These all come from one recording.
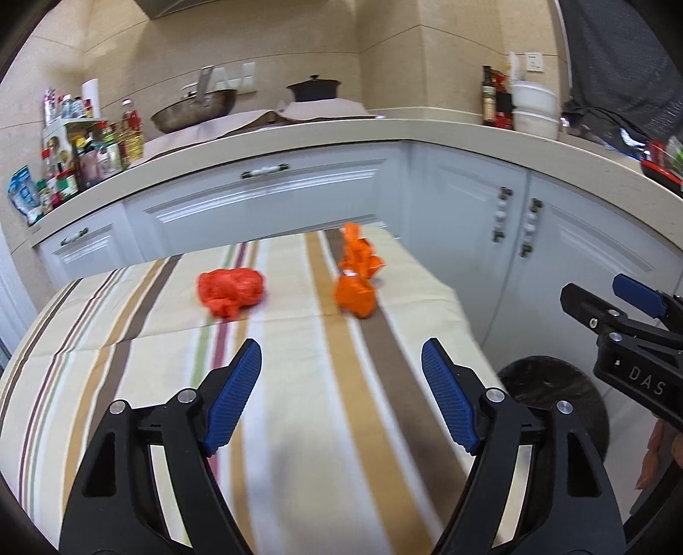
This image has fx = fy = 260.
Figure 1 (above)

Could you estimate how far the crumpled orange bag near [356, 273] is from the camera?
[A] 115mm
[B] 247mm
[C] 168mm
B
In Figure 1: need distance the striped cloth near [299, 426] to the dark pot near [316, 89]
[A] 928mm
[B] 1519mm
A
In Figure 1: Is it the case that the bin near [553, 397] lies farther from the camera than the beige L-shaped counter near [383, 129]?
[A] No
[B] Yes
A
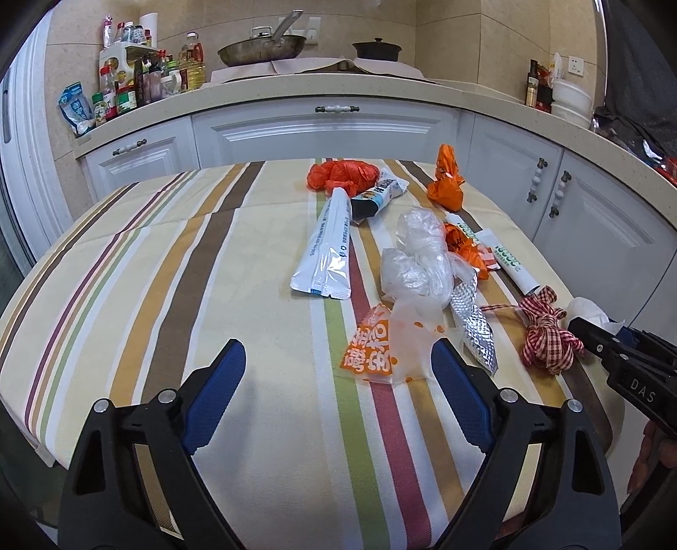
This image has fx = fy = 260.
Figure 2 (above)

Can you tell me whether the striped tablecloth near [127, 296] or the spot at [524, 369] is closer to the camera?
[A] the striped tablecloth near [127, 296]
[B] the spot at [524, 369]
B
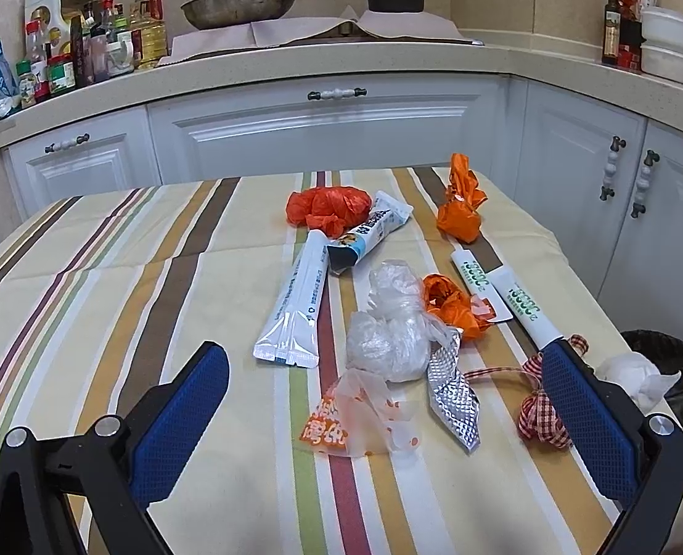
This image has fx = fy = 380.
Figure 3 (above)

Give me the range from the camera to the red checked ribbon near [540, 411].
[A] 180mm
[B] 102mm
A
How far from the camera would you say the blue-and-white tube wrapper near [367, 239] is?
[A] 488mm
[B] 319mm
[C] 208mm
B
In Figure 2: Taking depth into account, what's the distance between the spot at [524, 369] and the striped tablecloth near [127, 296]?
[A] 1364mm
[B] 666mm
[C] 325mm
C
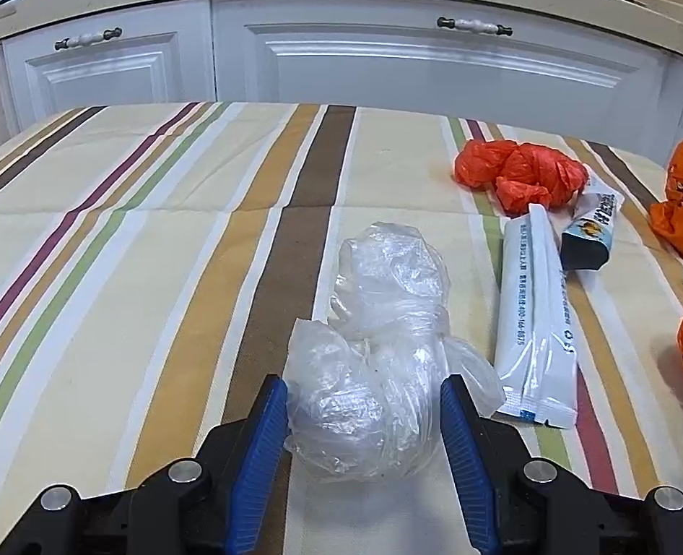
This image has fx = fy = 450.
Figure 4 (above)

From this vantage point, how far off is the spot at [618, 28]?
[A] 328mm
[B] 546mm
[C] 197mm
B
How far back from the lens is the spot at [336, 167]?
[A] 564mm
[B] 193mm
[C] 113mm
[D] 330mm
D
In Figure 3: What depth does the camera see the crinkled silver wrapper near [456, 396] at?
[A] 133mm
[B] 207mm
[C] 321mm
B
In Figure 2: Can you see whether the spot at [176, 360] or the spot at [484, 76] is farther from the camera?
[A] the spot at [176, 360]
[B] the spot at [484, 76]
B
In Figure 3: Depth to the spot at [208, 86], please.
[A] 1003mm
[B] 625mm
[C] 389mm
B
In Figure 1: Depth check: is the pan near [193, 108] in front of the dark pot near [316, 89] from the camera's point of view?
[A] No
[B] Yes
B
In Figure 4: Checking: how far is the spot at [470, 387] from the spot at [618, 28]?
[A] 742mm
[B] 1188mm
A
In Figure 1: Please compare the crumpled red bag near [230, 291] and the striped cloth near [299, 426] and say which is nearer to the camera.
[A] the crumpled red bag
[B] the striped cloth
B
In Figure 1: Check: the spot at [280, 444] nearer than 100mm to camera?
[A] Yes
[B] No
B
